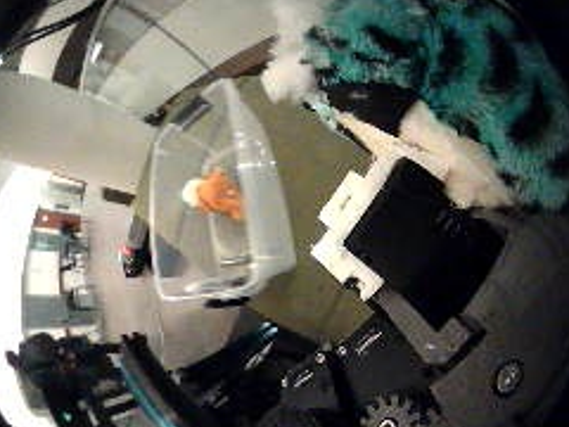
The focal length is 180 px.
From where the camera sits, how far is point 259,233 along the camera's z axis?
24.1 cm

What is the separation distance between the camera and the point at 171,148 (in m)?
0.49

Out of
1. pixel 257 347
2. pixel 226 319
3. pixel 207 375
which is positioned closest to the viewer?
pixel 207 375

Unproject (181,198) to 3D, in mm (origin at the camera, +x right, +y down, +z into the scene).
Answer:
(-302, -51, 479)

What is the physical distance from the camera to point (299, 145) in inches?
18.17

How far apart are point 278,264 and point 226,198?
0.22 meters

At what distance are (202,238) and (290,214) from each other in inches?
10.57

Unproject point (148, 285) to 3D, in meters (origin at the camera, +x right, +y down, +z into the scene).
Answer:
(-1.383, 0.708, 1.418)

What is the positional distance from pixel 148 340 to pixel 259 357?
186.7 cm

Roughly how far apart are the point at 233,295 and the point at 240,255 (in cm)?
23.7

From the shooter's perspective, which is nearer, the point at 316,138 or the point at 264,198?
the point at 264,198

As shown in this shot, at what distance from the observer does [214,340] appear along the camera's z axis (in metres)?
0.99

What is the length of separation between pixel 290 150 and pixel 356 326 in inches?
17.93

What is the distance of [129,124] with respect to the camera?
0.86 meters

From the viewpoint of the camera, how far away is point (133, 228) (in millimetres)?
1398

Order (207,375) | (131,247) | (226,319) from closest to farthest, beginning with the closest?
(207,375) < (226,319) < (131,247)

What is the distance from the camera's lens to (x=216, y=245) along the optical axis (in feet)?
1.66

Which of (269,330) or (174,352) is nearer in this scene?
(269,330)

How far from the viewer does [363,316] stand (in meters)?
0.33

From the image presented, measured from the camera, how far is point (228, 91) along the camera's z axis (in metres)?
0.33

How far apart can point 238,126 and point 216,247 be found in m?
0.35

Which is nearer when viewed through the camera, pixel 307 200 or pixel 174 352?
pixel 307 200

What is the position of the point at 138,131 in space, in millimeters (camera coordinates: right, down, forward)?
(-974, -588, 933)
